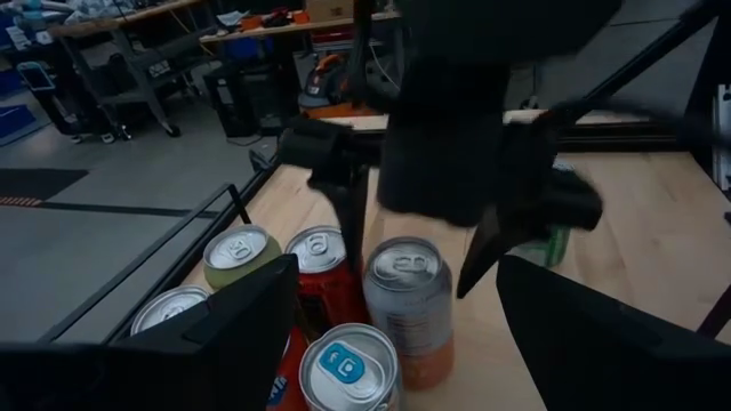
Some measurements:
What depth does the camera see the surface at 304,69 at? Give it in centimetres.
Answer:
About 323 cm
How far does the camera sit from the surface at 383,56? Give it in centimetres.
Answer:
About 318 cm
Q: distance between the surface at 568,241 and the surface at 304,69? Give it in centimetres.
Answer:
About 314 cm
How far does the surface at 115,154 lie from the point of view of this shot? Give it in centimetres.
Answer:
About 316 cm
